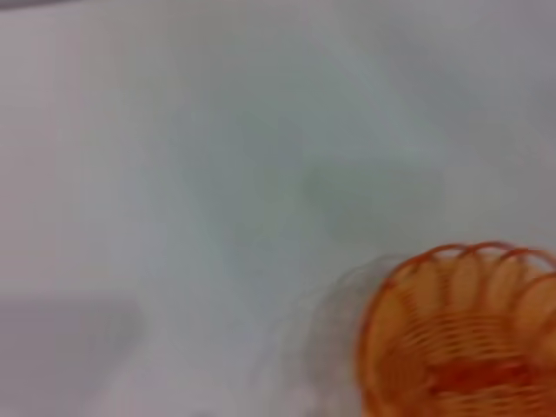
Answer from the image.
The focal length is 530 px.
Measured from the camera, the farther of the spot at pixel x=494, y=231 and the spot at pixel x=202, y=216 is the spot at pixel x=494, y=231.
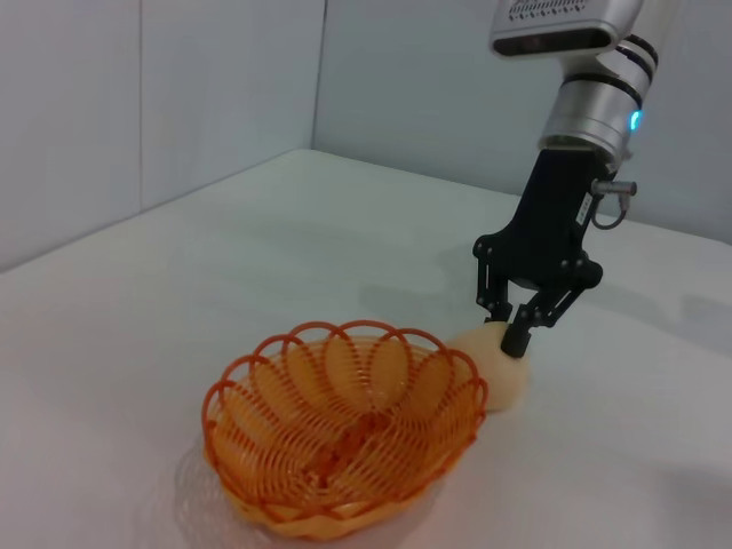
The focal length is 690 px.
Measured from the camera, the farther of the spot at pixel x=252, y=391 and the spot at pixel x=415, y=296 is the spot at pixel x=415, y=296.
